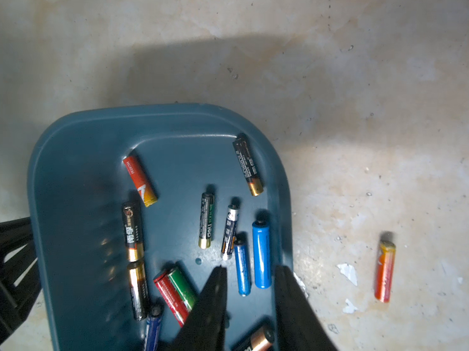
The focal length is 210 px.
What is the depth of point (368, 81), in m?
0.153
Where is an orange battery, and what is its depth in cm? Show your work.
Location: (385, 270)
Edge pixels: (381, 301), (388, 240)
Apparent span = sqrt((388 - 381)^2 + (301 - 240)^2) = 61 px
Actual span: about 4.5 cm
Depth = focal length * actual span / apparent span = 210 * 4.5 / 61 = 15.5 cm
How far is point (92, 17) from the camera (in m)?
0.182
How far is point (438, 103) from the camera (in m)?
0.147
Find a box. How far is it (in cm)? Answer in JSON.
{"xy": [69, 156], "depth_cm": 14.1}
